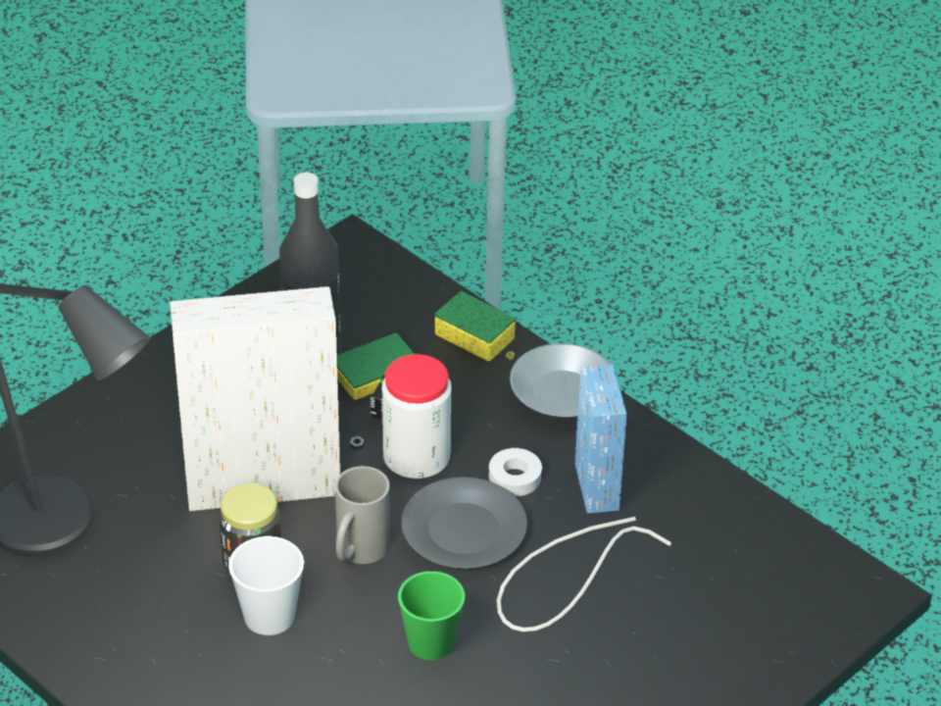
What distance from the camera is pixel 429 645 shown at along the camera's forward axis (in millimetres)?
2869

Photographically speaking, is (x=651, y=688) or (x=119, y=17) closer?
(x=651, y=688)

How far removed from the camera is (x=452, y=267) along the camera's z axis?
4.378 meters

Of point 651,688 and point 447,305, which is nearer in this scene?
point 651,688

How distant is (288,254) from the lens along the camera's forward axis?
3133 mm

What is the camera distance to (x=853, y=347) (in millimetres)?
4234

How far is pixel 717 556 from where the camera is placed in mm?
3023

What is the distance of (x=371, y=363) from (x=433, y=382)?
0.716 feet

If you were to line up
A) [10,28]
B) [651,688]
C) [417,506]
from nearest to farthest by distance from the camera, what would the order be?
[651,688]
[417,506]
[10,28]

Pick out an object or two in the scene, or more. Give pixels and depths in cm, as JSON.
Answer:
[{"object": "sponge", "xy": [474, 326], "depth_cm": 327.5}]

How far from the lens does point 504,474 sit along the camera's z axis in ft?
10.159

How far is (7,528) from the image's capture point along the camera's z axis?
3.017 m

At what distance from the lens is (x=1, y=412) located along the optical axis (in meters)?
4.085

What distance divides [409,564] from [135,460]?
1.297 feet

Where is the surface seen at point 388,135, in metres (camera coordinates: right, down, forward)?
(-0.156, -0.414, 4.660)

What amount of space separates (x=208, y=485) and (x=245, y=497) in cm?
11.4

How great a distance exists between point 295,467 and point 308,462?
0.057ft

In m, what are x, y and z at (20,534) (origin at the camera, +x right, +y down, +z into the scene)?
(-0.555, 0.224, 3.008)
